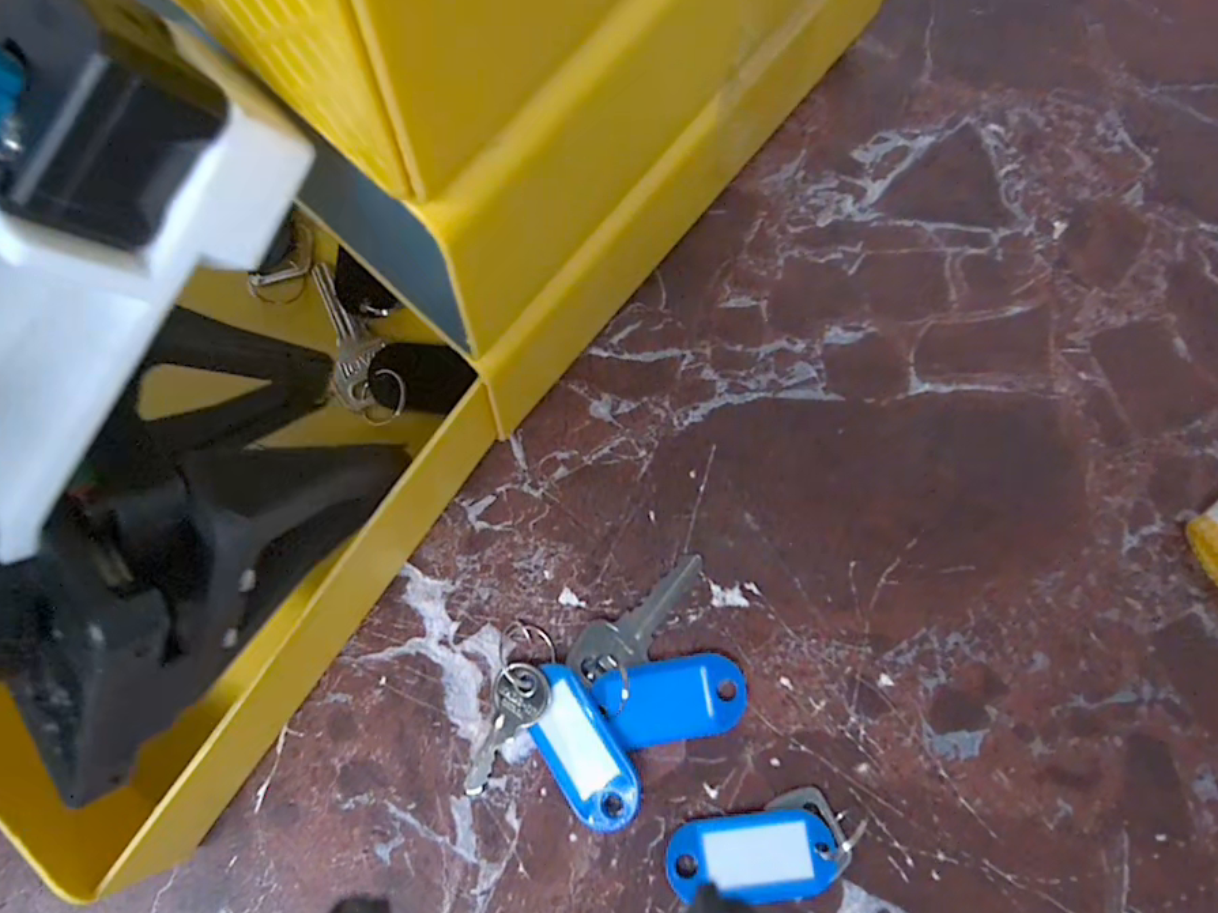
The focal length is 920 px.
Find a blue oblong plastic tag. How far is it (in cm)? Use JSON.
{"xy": [569, 732], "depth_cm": 27.8}
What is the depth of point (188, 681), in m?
0.201
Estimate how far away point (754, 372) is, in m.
0.310
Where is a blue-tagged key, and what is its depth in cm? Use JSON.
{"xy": [769, 857], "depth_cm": 26.6}
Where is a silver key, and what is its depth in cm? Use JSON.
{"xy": [614, 641], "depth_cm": 28.6}
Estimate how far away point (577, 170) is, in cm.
19.5
